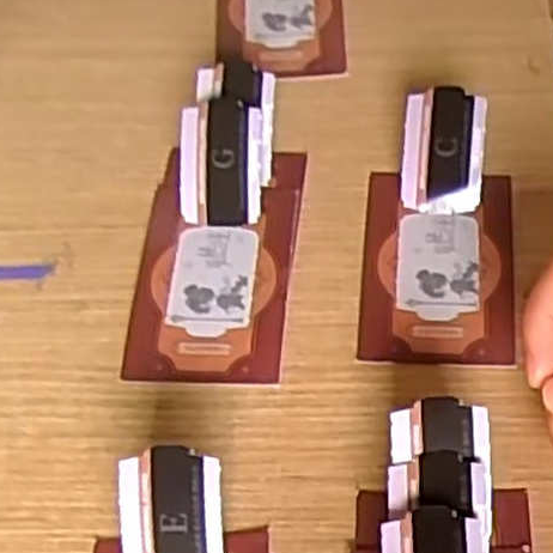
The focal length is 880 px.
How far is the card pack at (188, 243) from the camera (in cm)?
31.6
